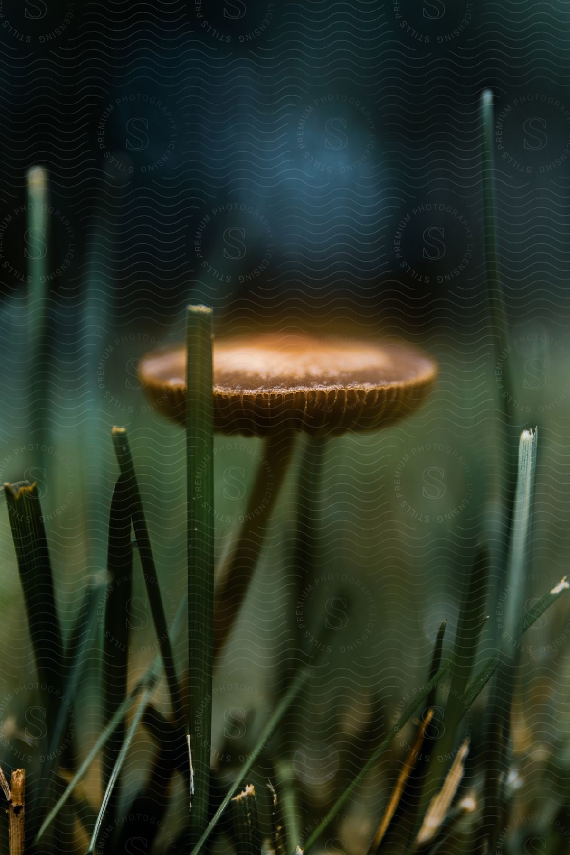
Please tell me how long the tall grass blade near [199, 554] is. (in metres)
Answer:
Around 0.042 metres long.
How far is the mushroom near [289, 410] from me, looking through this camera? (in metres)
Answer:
Its depth is about 0.062 metres.
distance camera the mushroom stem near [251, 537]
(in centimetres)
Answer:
About 6.6 centimetres from the camera.
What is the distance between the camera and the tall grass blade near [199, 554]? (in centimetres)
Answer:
5.9 centimetres or so.
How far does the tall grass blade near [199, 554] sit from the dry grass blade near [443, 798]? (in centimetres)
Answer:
Close to 3.1 centimetres.
